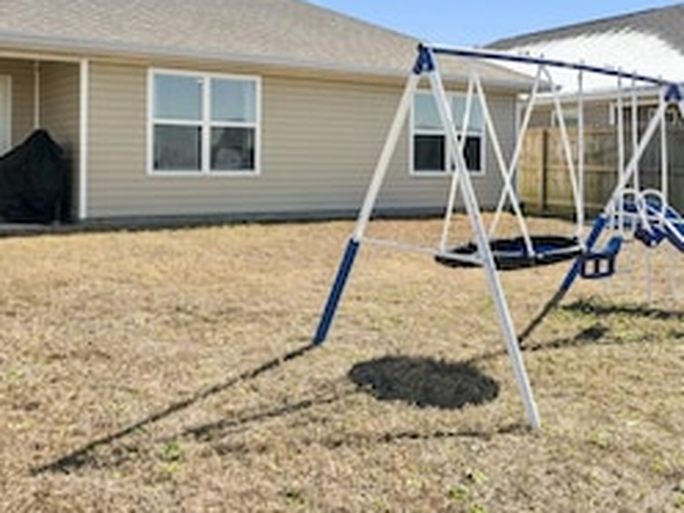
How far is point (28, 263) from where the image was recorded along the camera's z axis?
820 cm

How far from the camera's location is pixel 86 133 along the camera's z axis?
443 inches

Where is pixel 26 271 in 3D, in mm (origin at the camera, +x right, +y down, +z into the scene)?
(-2992, 125, 7731)

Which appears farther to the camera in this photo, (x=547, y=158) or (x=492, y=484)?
(x=547, y=158)

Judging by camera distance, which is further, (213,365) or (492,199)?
(492,199)

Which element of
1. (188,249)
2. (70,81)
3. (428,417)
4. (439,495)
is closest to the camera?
(439,495)

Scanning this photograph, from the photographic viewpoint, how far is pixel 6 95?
40.9 ft

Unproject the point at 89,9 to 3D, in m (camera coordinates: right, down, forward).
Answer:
(-3.78, -3.70, 11.84)

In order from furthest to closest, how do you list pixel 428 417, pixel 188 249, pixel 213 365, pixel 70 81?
1. pixel 70 81
2. pixel 188 249
3. pixel 213 365
4. pixel 428 417

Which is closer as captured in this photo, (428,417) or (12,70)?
(428,417)

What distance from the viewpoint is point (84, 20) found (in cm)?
1131

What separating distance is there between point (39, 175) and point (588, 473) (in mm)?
9682

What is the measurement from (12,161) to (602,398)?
9.53m

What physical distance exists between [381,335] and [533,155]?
1206cm

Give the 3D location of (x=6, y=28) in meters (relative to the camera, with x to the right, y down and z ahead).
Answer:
(-4.35, -2.96, 10.28)

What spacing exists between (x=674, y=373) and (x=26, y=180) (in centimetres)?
924

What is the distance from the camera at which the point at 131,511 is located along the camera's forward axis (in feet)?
9.68

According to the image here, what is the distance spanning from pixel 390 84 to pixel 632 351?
365 inches

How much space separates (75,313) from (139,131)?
20.1ft

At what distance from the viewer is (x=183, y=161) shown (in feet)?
39.8

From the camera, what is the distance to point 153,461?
338 centimetres

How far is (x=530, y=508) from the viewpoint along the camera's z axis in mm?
3068

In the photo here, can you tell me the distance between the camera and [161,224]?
456 inches
